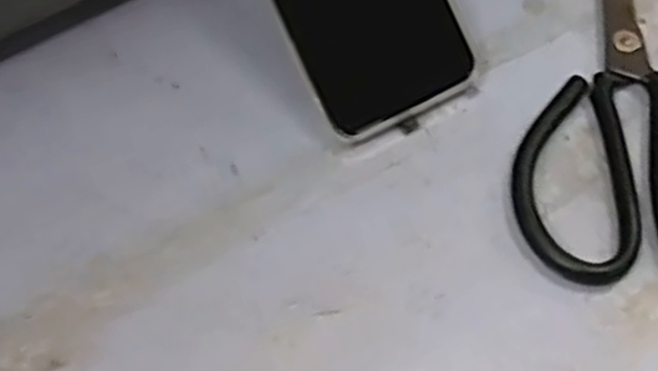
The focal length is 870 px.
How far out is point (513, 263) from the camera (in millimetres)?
349

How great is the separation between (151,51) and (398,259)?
0.160m

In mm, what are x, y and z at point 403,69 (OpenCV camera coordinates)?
(33, -52, 382)

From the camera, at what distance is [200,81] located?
402 millimetres

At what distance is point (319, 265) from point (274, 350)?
0.123 feet

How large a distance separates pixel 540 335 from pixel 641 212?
67mm

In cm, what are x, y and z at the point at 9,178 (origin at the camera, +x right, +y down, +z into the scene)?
(-13.9, -0.4, 38.8)

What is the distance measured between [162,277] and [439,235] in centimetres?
11.3

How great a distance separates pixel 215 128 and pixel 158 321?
0.293 ft

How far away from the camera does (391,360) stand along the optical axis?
33.2 cm

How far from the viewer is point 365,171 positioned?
374 mm

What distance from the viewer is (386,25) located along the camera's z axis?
0.381 meters

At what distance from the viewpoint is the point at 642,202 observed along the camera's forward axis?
35.1cm

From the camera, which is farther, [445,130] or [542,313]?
[445,130]

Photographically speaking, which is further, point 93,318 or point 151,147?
point 151,147

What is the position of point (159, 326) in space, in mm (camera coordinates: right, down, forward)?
(-65, 54, 346)

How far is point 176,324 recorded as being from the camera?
1.135 feet

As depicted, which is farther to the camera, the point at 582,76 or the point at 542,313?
the point at 582,76

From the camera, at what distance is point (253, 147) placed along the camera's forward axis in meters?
0.384

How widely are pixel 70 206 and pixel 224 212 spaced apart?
6.7 cm

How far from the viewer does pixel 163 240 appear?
0.365 m
